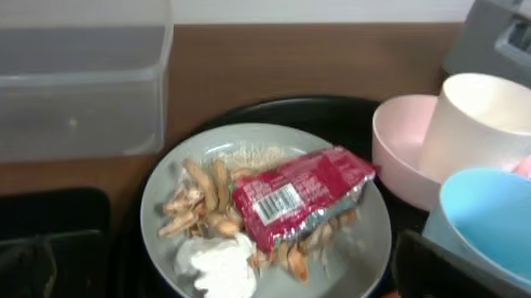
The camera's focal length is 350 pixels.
In the camera image, with column numbers increasing rightward, does the blue cup have a larger or smaller column number than the gripper?
larger
What sign is the pink bowl at [402, 118]'s horizontal offset from centre if rightward counts as positive, negative or positive?
positive
To slide the blue cup to the horizontal centre of the photo, which way should it move, left or right?
left
Is 'go right' good advice for getting the gripper to the red wrapper, judging by the camera view?
yes
